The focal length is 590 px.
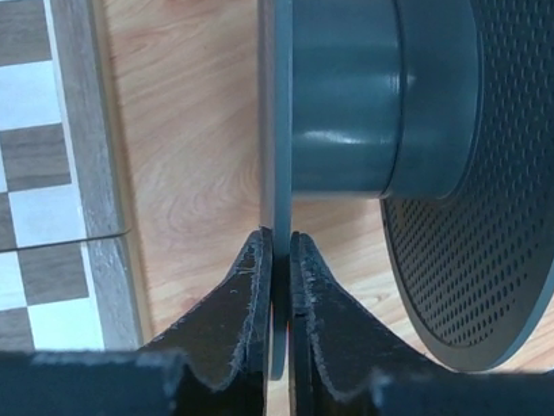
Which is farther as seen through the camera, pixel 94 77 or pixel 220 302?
pixel 94 77

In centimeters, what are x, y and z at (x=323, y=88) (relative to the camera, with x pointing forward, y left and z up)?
(17.4, -1.4, 3.6)

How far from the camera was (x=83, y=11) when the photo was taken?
10.73 inches

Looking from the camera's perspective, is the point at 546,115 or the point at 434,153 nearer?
the point at 546,115

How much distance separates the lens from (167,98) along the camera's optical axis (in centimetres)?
30.5

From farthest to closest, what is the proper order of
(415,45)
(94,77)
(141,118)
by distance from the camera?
1. (141,118)
2. (94,77)
3. (415,45)

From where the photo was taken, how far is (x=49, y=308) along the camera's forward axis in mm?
291

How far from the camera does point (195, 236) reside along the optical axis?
316 mm

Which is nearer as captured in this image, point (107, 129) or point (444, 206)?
point (444, 206)

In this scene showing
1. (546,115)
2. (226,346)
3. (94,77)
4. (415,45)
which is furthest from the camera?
(94,77)

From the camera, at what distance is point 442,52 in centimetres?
16.9

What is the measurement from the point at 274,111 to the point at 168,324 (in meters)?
0.22

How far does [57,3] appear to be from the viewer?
0.890ft

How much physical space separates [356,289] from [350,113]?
0.551 ft

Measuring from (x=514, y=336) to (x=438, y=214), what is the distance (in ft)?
0.18

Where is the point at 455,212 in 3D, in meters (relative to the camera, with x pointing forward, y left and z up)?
(0.182, -0.056, -0.001)

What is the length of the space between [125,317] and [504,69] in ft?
0.71

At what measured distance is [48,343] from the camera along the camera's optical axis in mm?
293

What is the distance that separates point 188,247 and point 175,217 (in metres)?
0.02

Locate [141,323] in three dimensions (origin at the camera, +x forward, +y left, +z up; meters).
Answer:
(0.304, 0.069, -0.059)

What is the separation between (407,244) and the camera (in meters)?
0.22

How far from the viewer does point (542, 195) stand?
134 millimetres

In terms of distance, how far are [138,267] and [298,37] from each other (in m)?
0.18
